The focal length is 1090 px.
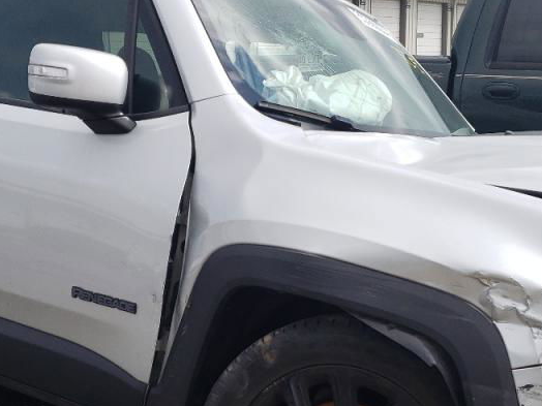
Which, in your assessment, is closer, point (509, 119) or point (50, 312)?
point (50, 312)

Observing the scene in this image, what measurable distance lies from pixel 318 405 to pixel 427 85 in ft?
5.58

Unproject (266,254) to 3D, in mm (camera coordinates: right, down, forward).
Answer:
(-12, 132, 2768)

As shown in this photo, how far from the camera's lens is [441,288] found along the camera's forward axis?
252cm

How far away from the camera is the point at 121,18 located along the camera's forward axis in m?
3.33

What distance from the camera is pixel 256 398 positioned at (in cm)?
278

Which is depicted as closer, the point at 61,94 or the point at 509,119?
the point at 61,94

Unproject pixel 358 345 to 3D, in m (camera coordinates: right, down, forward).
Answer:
(0.21, 0.35, 2.66)

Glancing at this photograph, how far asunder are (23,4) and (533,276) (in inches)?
77.5

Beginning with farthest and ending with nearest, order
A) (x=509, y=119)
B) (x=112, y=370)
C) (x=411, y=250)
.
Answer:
(x=509, y=119) → (x=112, y=370) → (x=411, y=250)

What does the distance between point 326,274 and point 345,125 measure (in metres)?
0.67

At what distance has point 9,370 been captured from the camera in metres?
3.44

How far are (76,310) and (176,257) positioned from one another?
427 millimetres

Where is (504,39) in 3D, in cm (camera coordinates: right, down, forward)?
(147, -102, 707)

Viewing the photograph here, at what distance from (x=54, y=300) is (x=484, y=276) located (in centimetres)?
138

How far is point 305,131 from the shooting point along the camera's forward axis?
9.95 ft

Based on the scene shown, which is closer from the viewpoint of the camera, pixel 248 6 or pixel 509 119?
pixel 248 6

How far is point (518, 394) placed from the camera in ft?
7.94

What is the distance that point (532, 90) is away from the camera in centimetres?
686

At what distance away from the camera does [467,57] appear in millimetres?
7144

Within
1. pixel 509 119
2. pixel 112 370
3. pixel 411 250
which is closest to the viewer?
pixel 411 250

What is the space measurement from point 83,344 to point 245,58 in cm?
97

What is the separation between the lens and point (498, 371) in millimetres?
2435
